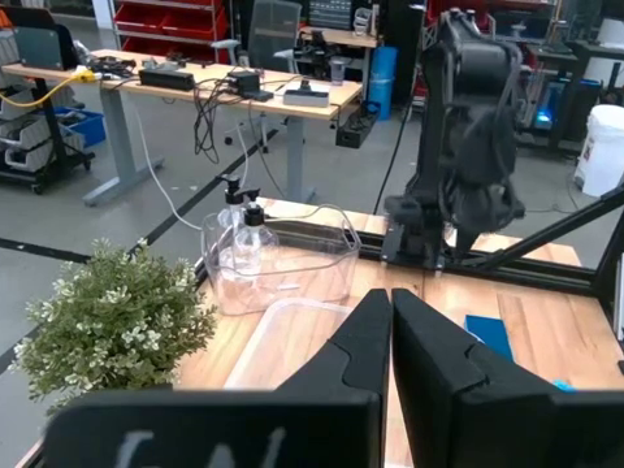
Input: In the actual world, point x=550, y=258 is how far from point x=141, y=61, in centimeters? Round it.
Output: 245 centimeters
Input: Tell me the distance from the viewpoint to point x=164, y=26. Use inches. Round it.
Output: 185 inches
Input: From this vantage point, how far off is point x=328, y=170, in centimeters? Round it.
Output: 327 centimeters
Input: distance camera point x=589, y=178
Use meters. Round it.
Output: 2.99 meters
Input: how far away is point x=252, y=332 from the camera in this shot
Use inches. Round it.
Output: 26 inches
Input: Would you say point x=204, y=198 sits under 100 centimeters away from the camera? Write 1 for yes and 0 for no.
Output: 0
